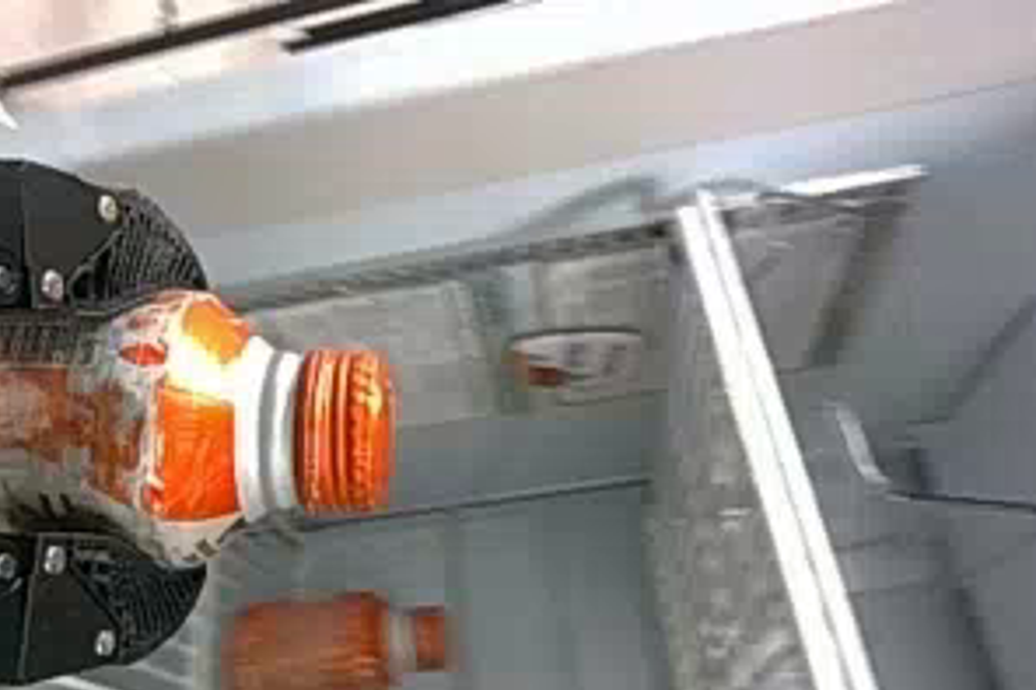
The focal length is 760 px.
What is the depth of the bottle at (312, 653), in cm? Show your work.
Physical size ≈ 12.6 cm
Opposite edges: (226, 665), (445, 636)
Apparent size = √((445 - 226)² + (665 - 636)²) = 221 px
Depth = focal length · physical size / apparent size = 760 · 12.6 / 221 = 43.3 cm
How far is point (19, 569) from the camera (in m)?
0.130
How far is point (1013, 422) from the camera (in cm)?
43.6
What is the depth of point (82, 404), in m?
0.141
